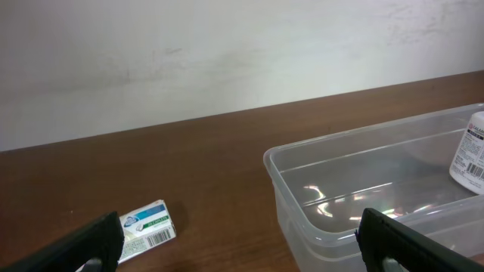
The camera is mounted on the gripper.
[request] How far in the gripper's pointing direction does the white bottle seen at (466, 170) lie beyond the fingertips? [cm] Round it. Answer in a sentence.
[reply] In the pointing direction, the distance still to close between the jaws and the white bottle seen at (466, 170) is 20 centimetres.
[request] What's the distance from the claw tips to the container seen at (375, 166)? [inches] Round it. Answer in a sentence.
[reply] The container seen at (375, 166) lies roughly 11 inches from the fingertips.
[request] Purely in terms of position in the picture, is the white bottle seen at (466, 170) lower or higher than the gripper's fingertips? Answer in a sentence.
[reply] The white bottle seen at (466, 170) is higher in the picture.
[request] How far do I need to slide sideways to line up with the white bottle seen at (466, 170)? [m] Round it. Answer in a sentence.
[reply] Relative to the jaws, the side-to-side position of the white bottle seen at (466, 170) is 0.29 metres right.
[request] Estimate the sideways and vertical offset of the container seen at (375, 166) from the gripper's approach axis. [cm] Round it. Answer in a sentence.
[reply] To line the gripper up with the container seen at (375, 166) in its own frame, it should move 18 centimetres right and 11 centimetres down.
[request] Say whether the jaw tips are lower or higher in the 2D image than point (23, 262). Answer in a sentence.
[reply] The jaw tips are higher in the 2D image.
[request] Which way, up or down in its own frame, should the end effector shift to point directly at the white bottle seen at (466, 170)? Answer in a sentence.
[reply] To aim directly at the white bottle seen at (466, 170), the end effector must shift, in its own frame, down.
